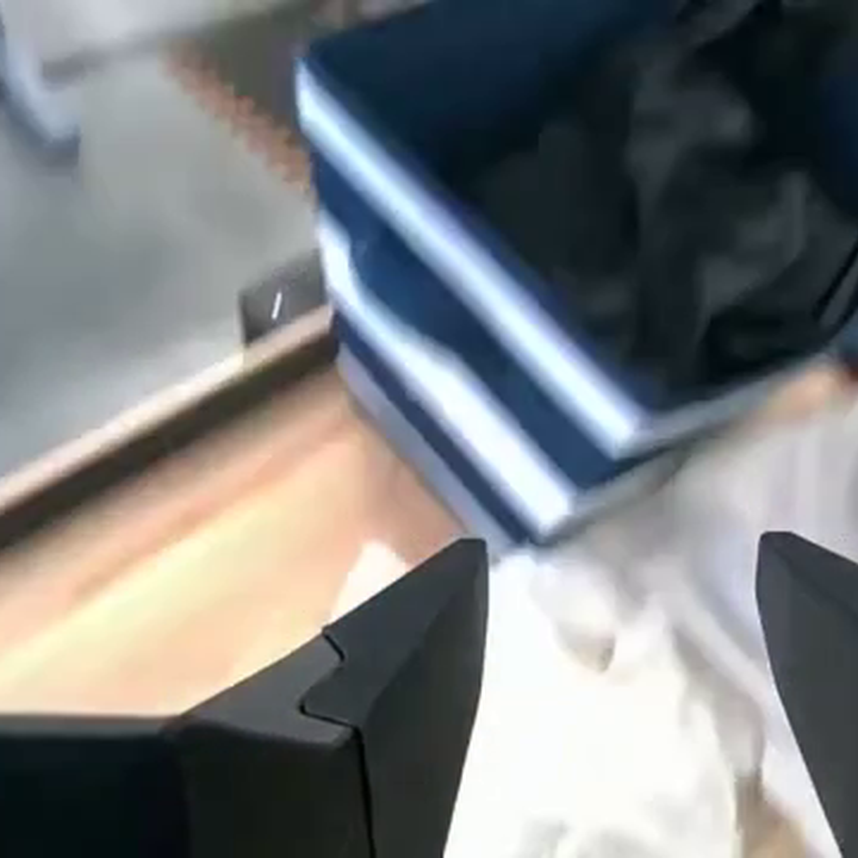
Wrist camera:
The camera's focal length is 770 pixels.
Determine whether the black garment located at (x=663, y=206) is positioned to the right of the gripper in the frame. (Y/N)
Y.
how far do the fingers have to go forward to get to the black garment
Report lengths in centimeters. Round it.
41
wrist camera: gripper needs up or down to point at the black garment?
up
